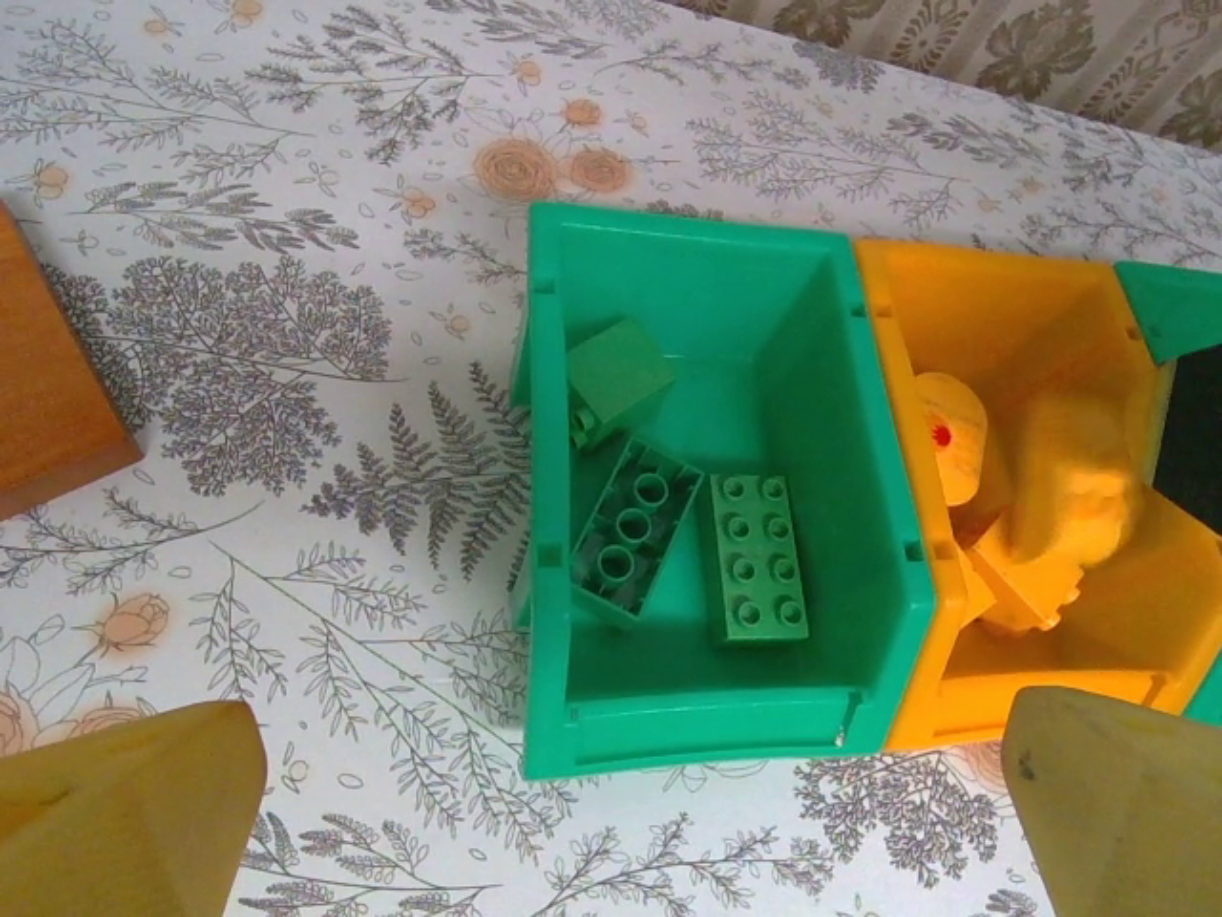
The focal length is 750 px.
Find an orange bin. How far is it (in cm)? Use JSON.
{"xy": [1020, 325], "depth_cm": 32.5}
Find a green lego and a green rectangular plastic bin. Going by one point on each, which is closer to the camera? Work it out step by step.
Green lego: at (753, 581), depth ~ 27.1 cm
Green rectangular plastic bin: at (753, 310), depth ~ 30.0 cm
Compare the depths: 27.1 < 30.0
Closer to the camera: green lego
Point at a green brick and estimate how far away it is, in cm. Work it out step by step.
Position in the image: (646, 497)
Opposite edges: (593, 612), (664, 455)
Size in pixels = sqrt((664 - 593)**2 + (612 - 455)**2) = 172 px
Real size ~ 6.5 cm
Depth = focal length * real size / size in pixels = 750 * 6.5 / 172 = 28.3 cm
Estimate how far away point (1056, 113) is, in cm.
47.7
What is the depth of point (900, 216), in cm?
40.4
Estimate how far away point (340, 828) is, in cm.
23.4
